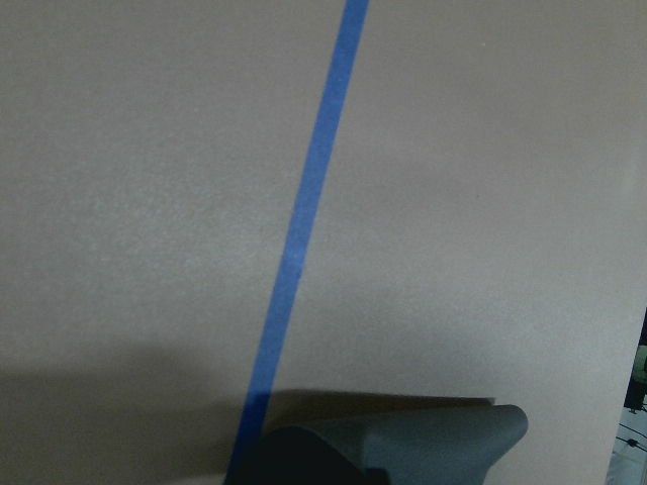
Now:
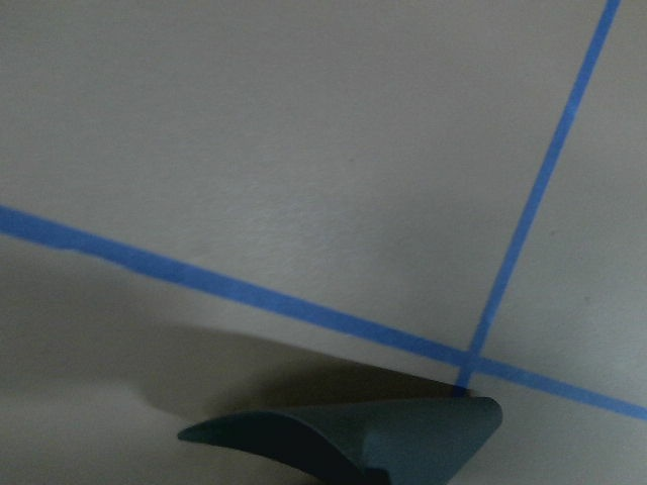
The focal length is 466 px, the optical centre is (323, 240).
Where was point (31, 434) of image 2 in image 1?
out of view
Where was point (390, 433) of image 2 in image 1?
moved
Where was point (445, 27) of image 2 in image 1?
out of view
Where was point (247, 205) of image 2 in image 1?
out of view
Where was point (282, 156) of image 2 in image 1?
out of view
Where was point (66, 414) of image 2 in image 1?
out of view
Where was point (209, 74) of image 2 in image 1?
out of view
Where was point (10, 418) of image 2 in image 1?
out of view
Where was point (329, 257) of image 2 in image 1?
out of view
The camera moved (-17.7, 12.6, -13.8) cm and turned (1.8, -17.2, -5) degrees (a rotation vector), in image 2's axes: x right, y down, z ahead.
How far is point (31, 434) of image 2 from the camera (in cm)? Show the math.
In image 1: out of view, so can't triangulate
Estimated depth ~ 21.0 cm
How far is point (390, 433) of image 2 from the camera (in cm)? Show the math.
In image 1: it moved, so can't triangulate
Estimated depth ~ 19.1 cm
